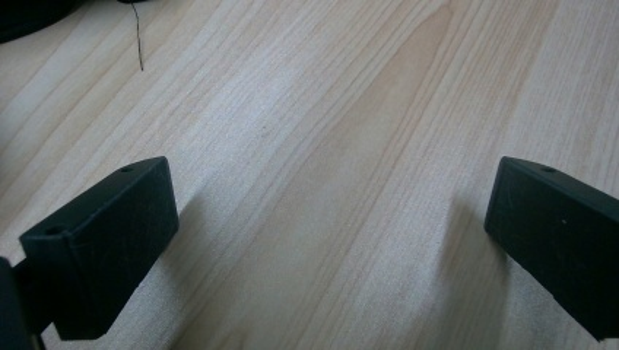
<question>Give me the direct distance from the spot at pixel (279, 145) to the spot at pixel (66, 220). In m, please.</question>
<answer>~0.063 m</answer>
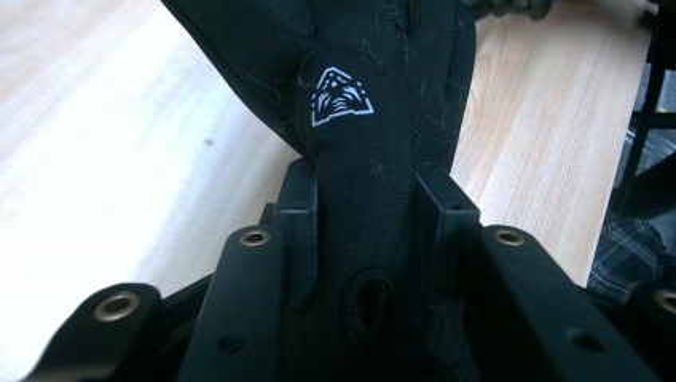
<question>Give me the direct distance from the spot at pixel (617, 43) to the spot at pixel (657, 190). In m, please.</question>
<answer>~0.227 m</answer>
